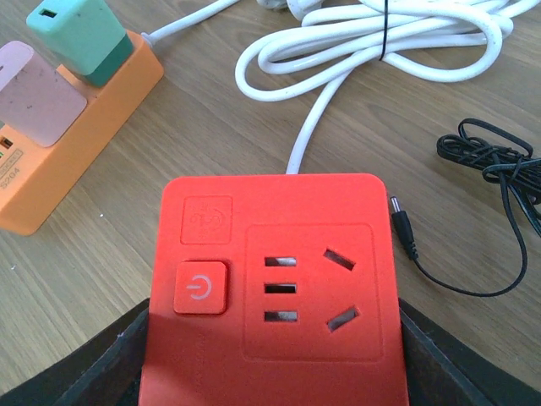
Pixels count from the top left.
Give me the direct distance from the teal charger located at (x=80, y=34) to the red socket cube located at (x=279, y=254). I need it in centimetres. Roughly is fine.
19
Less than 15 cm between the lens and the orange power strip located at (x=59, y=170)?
Nope
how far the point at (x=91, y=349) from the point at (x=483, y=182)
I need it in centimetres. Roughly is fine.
20
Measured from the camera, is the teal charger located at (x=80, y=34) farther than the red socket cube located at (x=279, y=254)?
Yep
